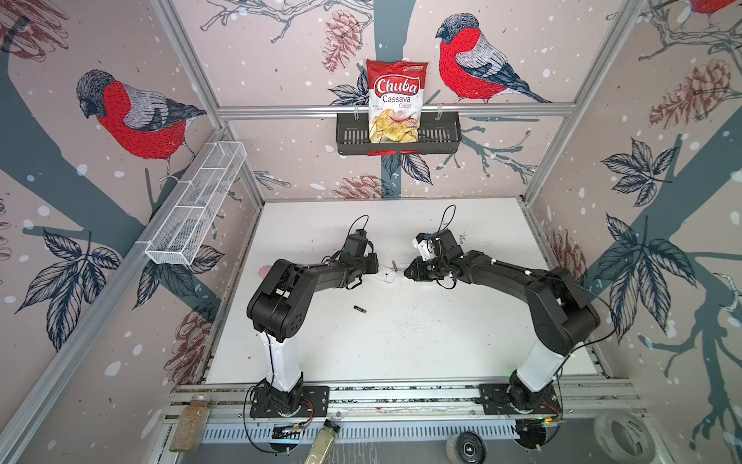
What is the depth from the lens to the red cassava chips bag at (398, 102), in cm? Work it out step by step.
Physical span: about 24.2 cm
Edges: (398, 60), (398, 144)
Span in the image = 144 - 60 = 84 px
Focal length: about 280 px
Distance from the camera = focal length * physical span / span in the image = 280 * 24.2 / 84 = 80.7 cm
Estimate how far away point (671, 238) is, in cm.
64.7
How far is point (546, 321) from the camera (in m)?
0.484
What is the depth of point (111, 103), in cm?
60.7
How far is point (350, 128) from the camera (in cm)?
96.0
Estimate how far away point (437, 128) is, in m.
0.966
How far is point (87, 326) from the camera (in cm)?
51.6
